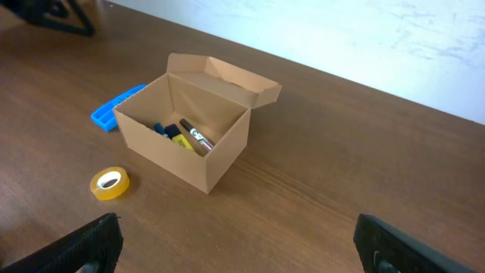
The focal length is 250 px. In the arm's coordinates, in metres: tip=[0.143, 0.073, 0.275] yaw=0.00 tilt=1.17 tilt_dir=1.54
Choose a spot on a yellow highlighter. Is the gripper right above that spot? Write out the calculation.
Yellow highlighter: pixel (172, 131)
Spot straight below the gripper: below the image
Offset right in the image: about -0.123 m
Offset up in the image: about 0.302 m
Image right, in the arm's axes = (cos(yaw), sin(yaw)) = (cos(0.00), sin(0.00)) = (1.000, 0.000)
Image up, in the arm's axes = (-sin(yaw), cos(yaw)) = (0.000, 1.000)
Move = offset right * image right + offset up * image up = -0.123 * (1.000, 0.000) + 0.302 * (0.000, 1.000) = (-0.123, 0.302) m
Goal = tip + move = (0.143, 0.073) + (-0.123, 0.302) = (0.020, 0.375) m
Length of the move = sqrt((-0.123)^2 + 0.302^2) = 0.326 m
Lined up (within 0.02 m)? 0.326 >= 0.02, so no
